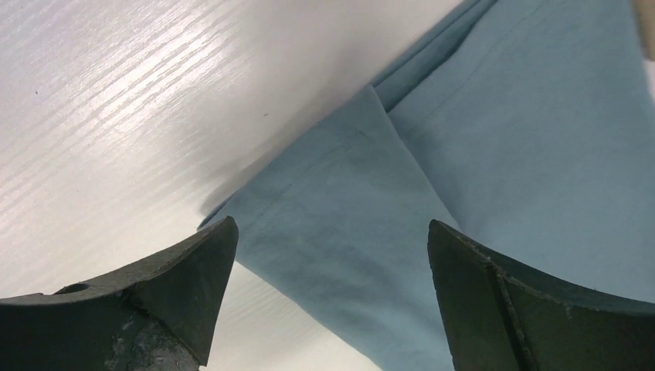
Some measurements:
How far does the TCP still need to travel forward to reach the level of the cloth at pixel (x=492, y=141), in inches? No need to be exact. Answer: The axial distance from the jaws to the cloth at pixel (x=492, y=141) is 3 inches.
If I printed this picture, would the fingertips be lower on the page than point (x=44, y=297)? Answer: No.
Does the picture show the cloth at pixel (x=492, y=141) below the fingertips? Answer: No.
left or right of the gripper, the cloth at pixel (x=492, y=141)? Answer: To grasp the cloth at pixel (x=492, y=141), the jaws have to slide right.
